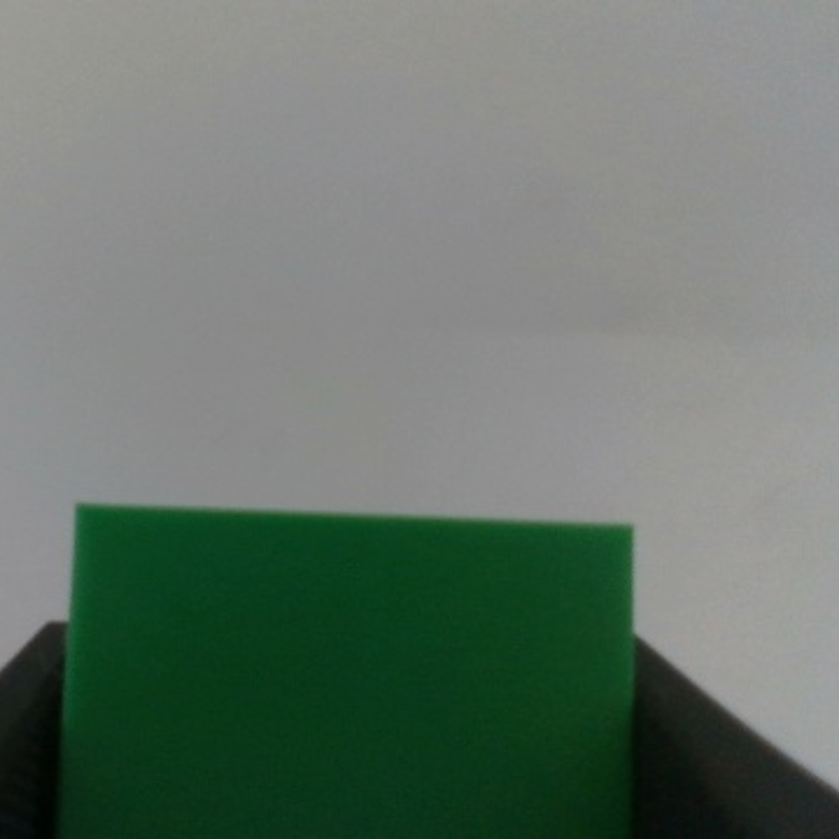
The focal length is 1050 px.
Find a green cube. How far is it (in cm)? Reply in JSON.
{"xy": [350, 674], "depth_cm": 10.3}
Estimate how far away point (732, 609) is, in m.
0.263
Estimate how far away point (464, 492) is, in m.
0.273
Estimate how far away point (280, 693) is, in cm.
10.3
